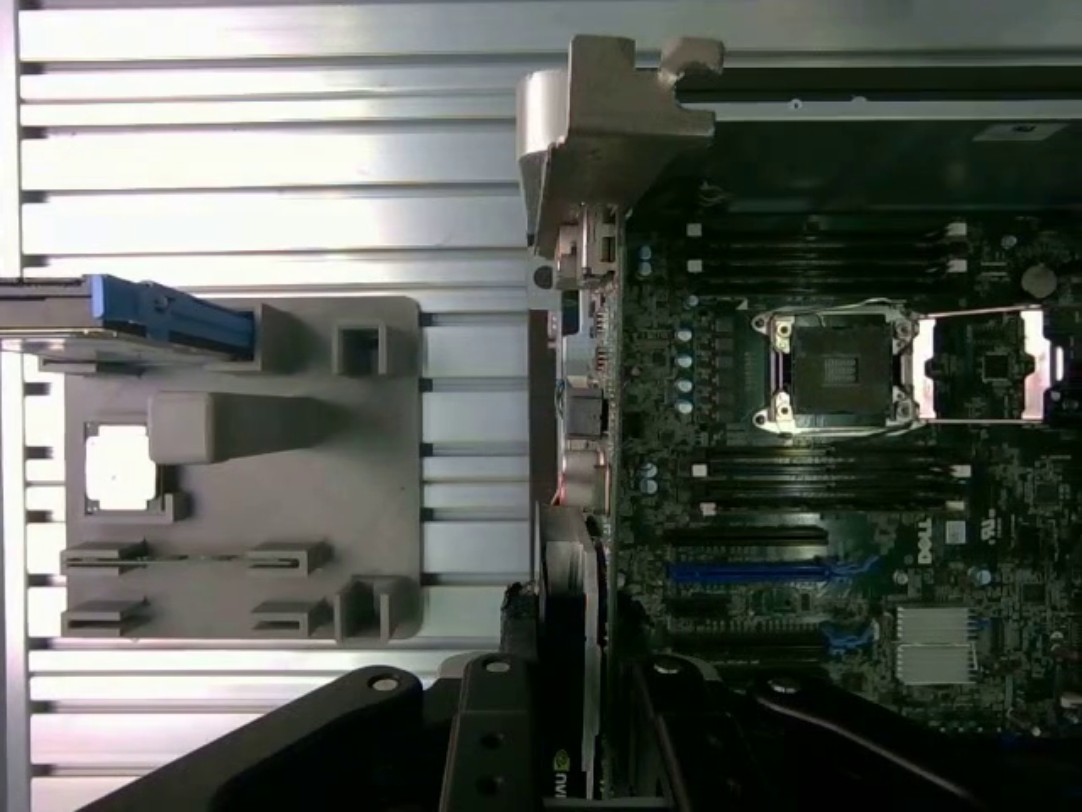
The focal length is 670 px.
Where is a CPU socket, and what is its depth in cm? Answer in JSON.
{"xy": [839, 371], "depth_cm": 38.3}
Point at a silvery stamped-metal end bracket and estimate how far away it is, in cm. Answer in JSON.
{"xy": [602, 126], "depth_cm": 10.8}
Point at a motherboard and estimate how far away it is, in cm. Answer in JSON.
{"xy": [847, 405], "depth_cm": 38.3}
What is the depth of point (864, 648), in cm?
38.4
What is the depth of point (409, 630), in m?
0.403
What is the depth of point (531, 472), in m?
0.393
